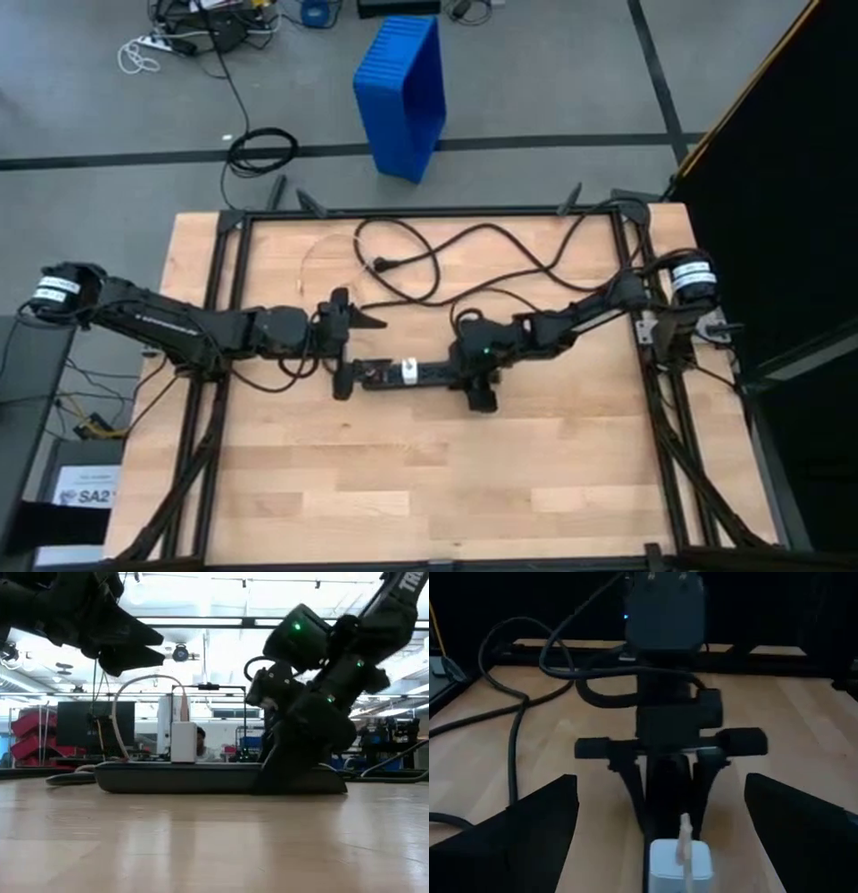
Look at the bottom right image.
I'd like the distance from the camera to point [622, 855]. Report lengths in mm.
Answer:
Point [622, 855] sits about 282 millimeters away.
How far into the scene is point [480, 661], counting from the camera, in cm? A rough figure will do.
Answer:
About 58 centimeters from the camera.
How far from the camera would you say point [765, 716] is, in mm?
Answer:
About 499 millimeters.
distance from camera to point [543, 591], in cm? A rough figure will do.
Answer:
Around 86 centimeters.
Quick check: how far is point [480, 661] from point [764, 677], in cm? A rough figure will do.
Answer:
roughly 60 centimeters
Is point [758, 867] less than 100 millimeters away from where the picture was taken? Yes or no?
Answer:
No.
